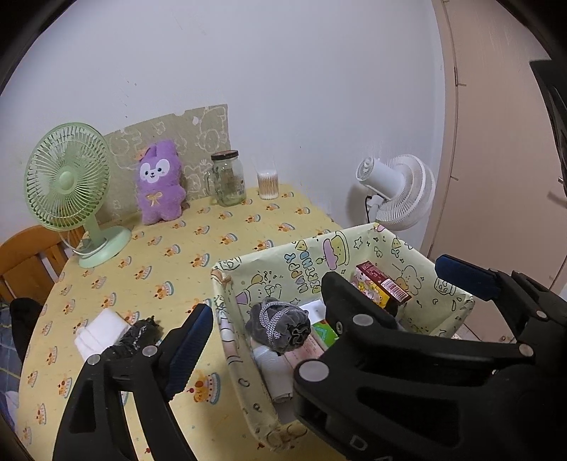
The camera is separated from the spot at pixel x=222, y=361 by 20.8cm.
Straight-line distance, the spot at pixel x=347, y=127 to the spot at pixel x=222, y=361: 78.2cm.
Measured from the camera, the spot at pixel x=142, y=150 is 46.6cm away.
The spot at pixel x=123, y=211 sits 54.0cm from the camera.
